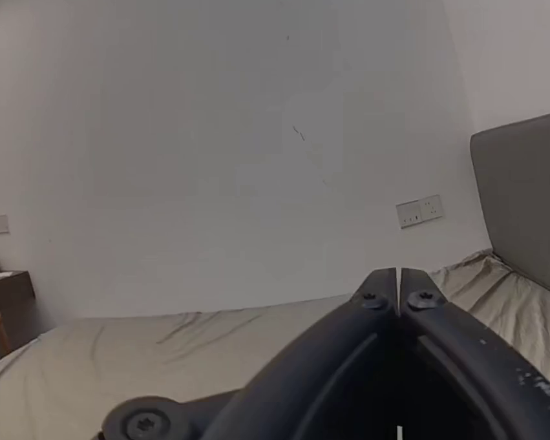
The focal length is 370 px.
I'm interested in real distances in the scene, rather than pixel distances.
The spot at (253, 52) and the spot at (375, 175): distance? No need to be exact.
0.69 metres.
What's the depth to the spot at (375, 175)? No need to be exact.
1.35 metres.
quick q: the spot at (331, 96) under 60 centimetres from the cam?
No.
